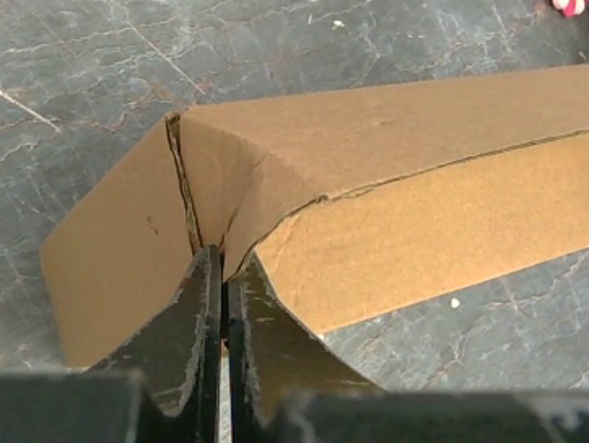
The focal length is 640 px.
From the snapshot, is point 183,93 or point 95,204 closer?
point 95,204

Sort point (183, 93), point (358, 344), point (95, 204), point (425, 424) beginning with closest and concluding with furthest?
point (425, 424) → point (95, 204) → point (183, 93) → point (358, 344)

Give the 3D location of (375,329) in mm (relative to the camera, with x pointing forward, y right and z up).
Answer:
(399, 48, -65)

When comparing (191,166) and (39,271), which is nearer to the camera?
(191,166)

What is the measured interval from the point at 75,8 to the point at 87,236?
0.549 feet

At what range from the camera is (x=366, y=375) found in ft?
1.275

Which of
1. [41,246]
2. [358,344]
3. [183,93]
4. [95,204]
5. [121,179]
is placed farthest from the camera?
[358,344]

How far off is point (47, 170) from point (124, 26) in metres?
0.097

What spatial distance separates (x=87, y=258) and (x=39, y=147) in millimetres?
103

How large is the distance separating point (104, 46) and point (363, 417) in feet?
1.122

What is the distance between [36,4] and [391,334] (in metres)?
0.282

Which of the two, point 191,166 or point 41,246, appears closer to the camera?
point 191,166

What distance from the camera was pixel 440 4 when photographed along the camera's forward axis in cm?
49.5

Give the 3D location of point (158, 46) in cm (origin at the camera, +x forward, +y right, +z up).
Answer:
(35.8, -7.8, 10.1)

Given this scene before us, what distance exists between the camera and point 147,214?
0.182m

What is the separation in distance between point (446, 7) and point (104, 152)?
0.305 metres

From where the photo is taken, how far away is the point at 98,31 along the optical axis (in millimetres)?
340

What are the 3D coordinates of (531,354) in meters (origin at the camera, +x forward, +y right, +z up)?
(0.466, 0.164, -0.092)

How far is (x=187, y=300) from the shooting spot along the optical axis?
10.9cm

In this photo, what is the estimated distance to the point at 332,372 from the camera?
8.2cm

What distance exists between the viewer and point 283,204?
0.130 meters

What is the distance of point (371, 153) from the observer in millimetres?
148

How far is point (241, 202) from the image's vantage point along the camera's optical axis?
14.3 centimetres
